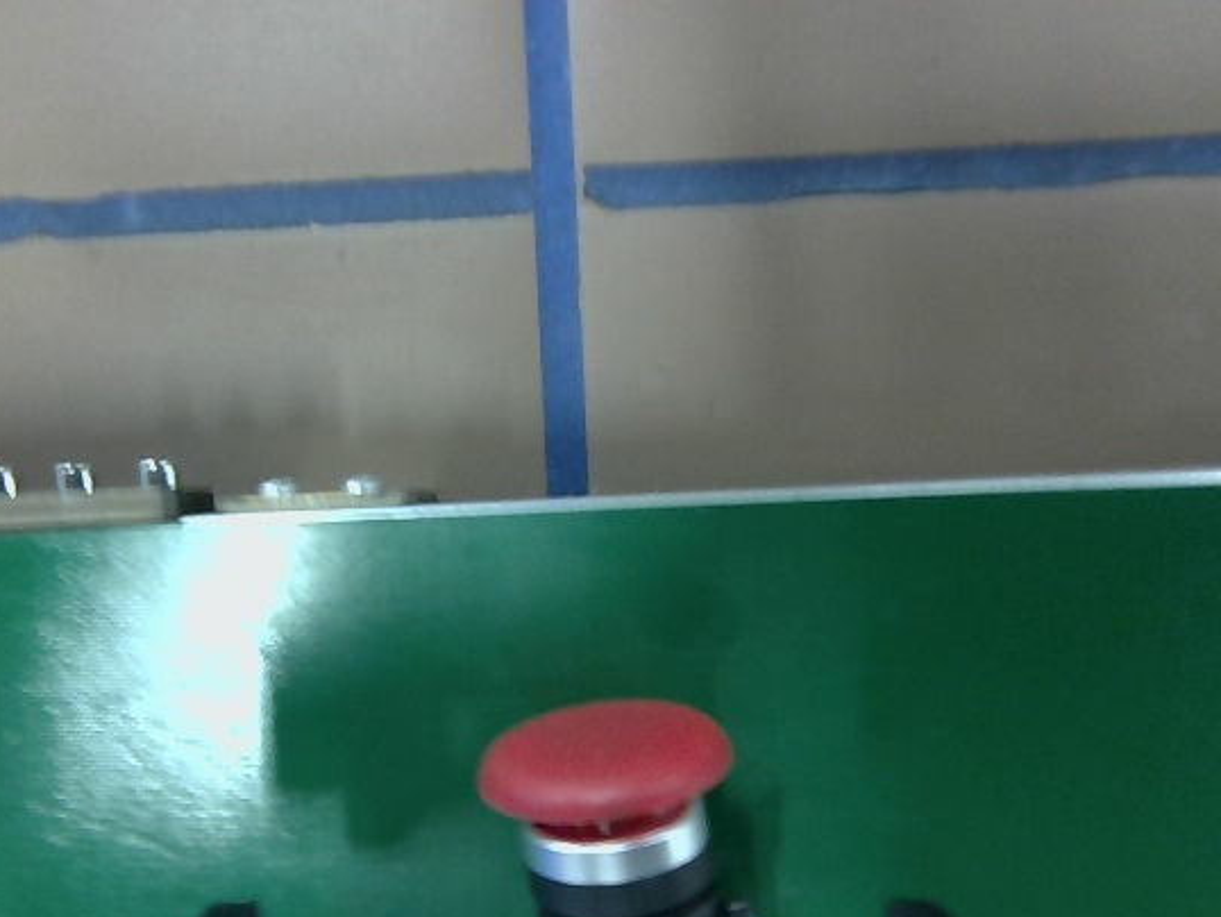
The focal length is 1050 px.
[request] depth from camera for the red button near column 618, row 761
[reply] approximately 17 cm
